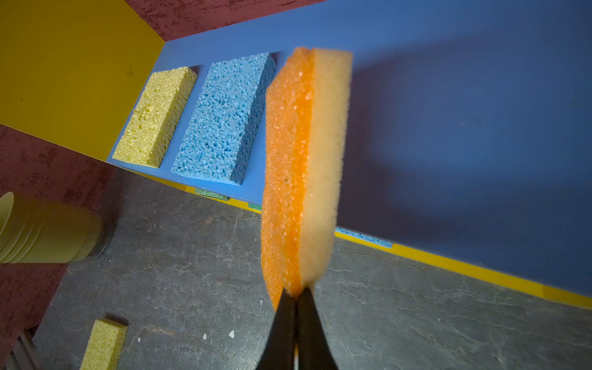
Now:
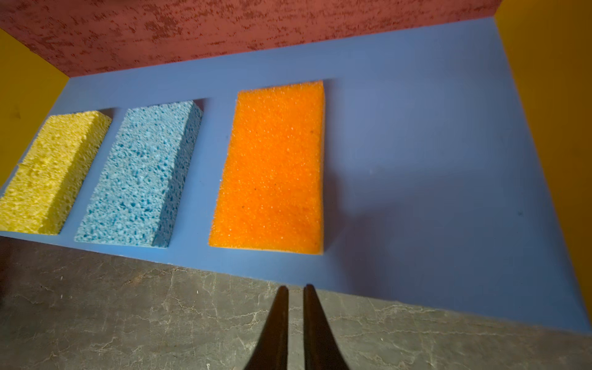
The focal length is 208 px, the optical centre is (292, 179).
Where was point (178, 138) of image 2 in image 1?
[255, 87]
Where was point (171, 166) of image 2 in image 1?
[247, 112]
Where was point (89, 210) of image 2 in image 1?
[181, 148]
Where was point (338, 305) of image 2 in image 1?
[391, 277]
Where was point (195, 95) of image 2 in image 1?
[269, 49]
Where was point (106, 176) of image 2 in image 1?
[194, 120]
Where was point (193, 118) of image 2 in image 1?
[268, 70]
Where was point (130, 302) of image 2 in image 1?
[202, 238]
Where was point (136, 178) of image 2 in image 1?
[218, 122]
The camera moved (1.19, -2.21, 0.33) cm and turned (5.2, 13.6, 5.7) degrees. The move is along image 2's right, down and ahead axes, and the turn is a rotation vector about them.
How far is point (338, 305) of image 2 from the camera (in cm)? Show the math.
Same point in image 1: (391, 277)
Lens distortion: small, but non-square pixels can throw off triangulation
Depth ≈ 24.3 cm
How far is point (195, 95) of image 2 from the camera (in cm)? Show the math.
Same point in image 1: (269, 49)
Lens distortion: small, but non-square pixels can throw off triangulation
Depth ≈ 21.2 cm
